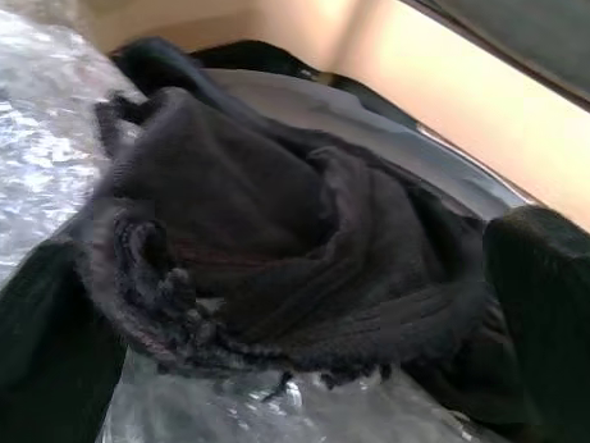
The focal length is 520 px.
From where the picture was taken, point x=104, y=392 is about 74mm away.
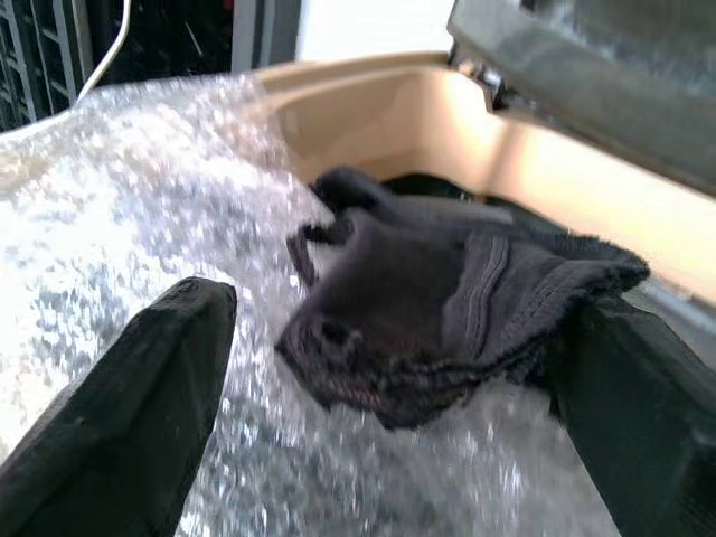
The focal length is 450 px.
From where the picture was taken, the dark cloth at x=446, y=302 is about 105mm away.
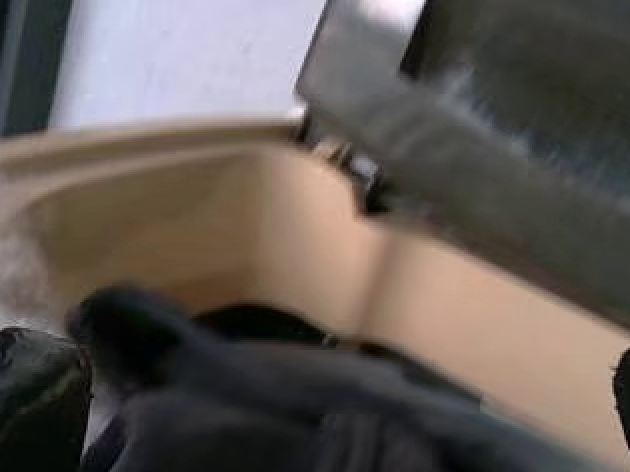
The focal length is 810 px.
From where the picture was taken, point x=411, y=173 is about 451mm away.
